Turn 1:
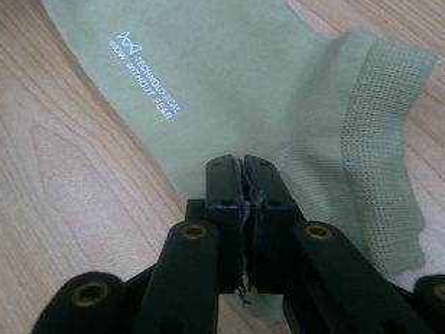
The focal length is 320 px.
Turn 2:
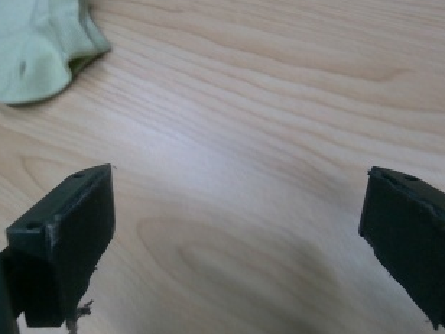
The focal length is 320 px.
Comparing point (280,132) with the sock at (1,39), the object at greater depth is the sock at (1,39).
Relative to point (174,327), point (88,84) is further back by 6.3cm.
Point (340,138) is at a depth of 15.0cm.
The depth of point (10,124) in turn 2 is 16.8cm.
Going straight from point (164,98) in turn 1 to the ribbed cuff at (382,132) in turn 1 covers 6.9cm.
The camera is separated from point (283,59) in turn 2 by 17.6cm.
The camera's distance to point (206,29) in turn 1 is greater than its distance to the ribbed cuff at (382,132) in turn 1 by 2.8cm.
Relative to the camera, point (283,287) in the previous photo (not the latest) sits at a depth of 7.6cm.
